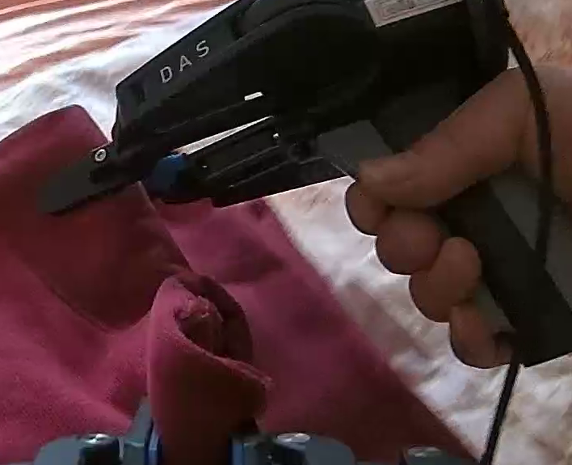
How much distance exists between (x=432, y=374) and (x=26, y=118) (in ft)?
1.145

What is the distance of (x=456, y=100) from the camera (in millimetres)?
198

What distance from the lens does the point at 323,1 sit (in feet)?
0.559

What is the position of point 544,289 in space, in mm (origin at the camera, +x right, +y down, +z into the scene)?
(84, 17, 178)

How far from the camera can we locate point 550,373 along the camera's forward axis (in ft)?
0.975

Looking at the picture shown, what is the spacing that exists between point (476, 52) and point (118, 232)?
0.182m

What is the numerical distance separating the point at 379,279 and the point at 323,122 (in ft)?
0.536

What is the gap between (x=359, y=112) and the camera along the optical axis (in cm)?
20.2

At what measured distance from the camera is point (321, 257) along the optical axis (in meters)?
0.352

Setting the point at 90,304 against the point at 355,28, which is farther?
the point at 90,304

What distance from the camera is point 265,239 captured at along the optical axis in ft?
1.048

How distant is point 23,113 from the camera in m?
0.440

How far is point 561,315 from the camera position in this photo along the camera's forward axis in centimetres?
17.5

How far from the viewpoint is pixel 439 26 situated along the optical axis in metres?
0.178

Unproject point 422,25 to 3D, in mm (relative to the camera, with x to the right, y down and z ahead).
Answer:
(45, -65, 178)

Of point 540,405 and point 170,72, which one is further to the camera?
point 540,405

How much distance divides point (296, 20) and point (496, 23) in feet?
0.216

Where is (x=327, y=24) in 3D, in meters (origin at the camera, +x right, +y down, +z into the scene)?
(0.014, -0.062, 0.172)

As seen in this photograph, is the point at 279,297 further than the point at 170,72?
Yes

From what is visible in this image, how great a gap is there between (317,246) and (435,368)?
10.6 centimetres

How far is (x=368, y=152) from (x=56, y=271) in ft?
0.530
